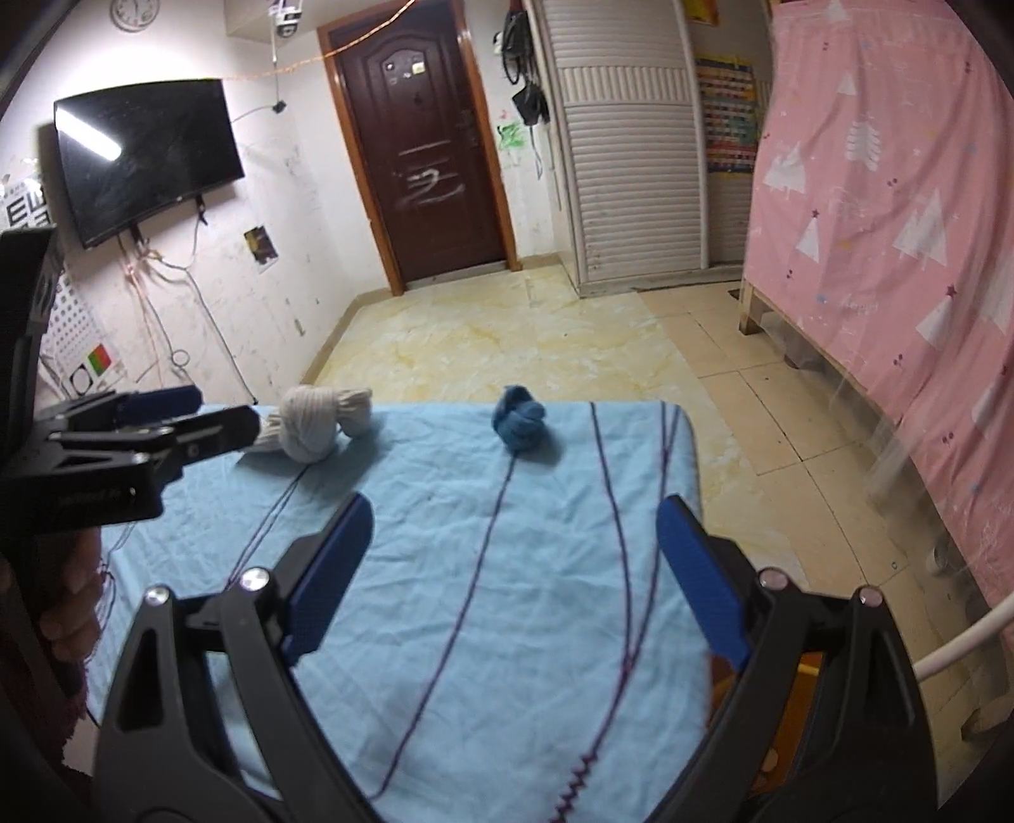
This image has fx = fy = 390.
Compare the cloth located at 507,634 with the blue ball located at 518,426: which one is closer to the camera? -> the cloth
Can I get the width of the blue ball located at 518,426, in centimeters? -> 3.4 centimeters wide.
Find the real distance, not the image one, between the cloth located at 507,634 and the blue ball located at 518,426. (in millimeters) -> Straight line: 123 millimeters.
